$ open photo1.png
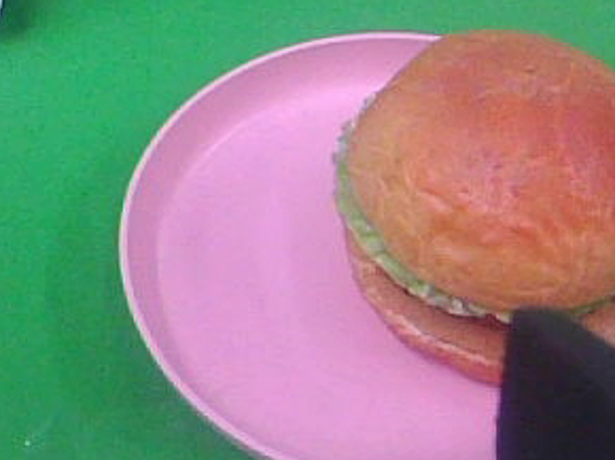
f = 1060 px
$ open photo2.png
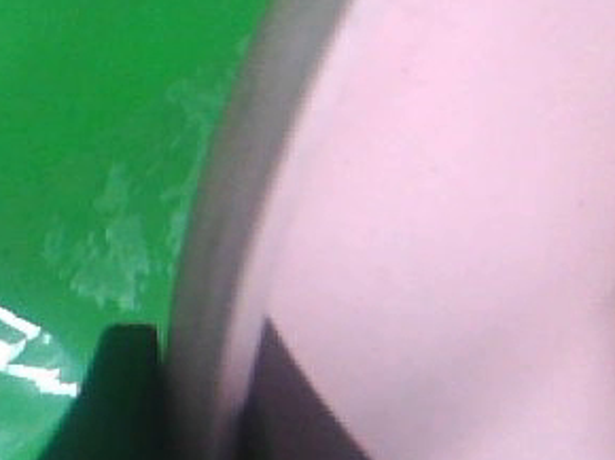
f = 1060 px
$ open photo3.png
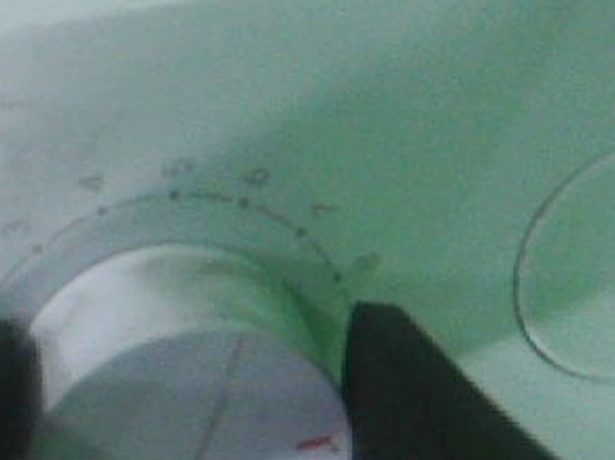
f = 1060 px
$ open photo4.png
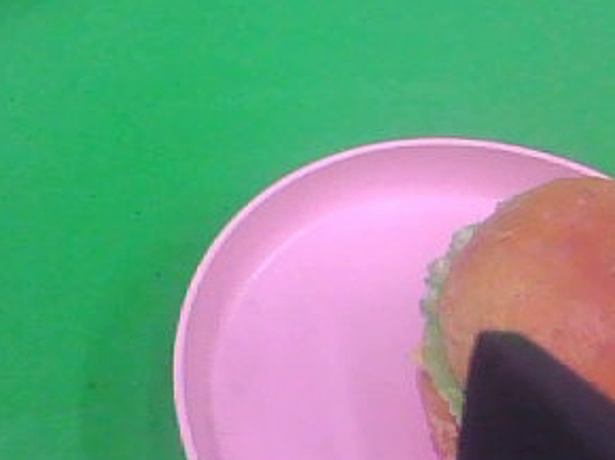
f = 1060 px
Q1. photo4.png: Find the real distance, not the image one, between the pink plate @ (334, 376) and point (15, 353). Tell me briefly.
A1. Straight line: 12.3 centimetres.

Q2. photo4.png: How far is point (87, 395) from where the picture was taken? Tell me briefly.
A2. Its depth is about 40.0 centimetres.

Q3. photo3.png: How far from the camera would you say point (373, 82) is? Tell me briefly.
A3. It's about 12.0 centimetres away.

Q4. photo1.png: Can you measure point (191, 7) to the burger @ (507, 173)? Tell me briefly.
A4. It comes to 26.4 centimetres.

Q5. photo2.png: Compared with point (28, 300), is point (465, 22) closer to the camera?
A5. Yes

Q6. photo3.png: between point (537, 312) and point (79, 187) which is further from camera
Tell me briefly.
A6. Point (537, 312) is further.

